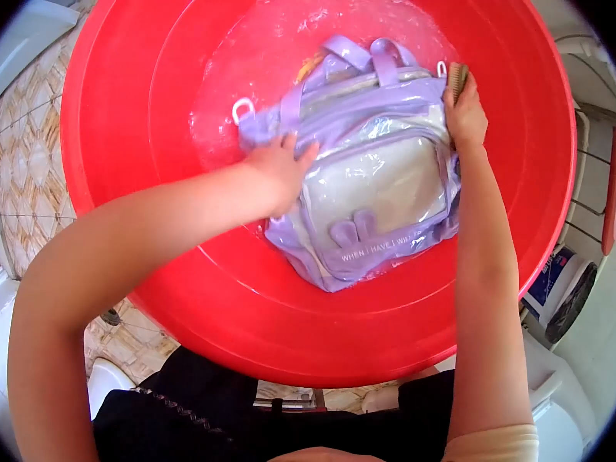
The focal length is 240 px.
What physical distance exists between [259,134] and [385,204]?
24.5cm

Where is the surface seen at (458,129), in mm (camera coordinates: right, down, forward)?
(245, -167, 302)

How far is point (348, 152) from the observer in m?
0.338

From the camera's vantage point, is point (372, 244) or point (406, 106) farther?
point (372, 244)

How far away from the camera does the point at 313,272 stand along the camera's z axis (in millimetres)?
372

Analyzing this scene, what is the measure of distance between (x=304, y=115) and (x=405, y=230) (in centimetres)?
25.1

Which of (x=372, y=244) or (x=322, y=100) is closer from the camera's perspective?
(x=322, y=100)

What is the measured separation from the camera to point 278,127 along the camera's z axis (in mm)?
332

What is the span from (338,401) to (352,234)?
654mm

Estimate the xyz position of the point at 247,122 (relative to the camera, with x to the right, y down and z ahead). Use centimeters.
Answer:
(-8.8, -16.0, 31.4)

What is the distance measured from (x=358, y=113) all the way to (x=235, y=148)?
0.191 metres

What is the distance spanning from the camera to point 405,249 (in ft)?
1.322

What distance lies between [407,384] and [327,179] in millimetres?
368

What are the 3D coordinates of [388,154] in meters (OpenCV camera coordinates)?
(0.130, -0.122, 0.349)

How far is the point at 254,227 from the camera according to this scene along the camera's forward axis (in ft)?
1.251

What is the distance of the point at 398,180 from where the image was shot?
1.235ft

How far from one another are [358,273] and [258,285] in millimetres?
172

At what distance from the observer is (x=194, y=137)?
0.303 m

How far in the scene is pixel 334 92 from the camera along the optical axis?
308mm

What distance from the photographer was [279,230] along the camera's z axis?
1.235 ft
